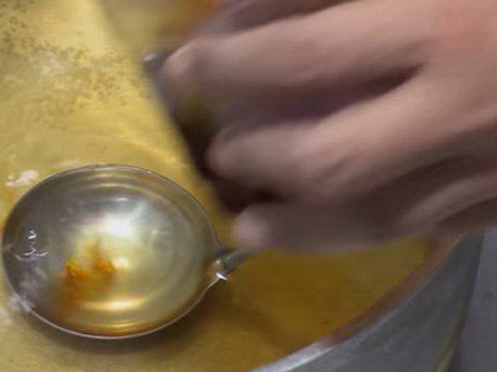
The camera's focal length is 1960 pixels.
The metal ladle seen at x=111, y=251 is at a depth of 75.3cm.
